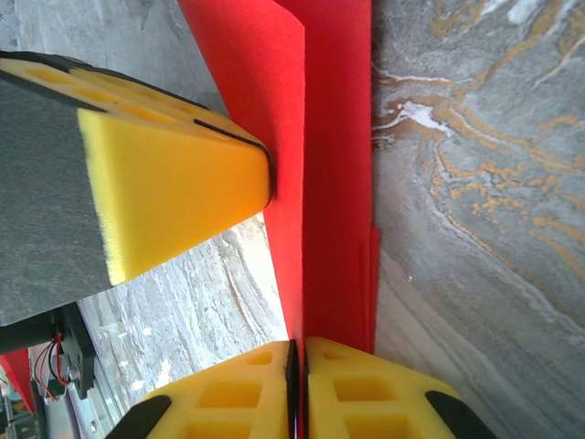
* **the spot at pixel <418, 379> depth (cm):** 6.7
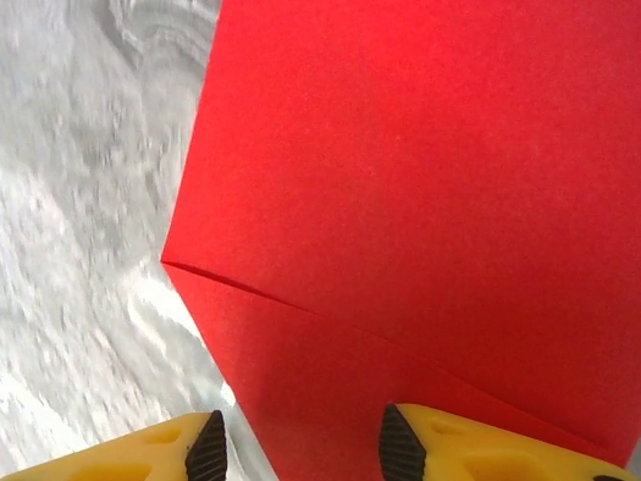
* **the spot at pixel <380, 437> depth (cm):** 9.5
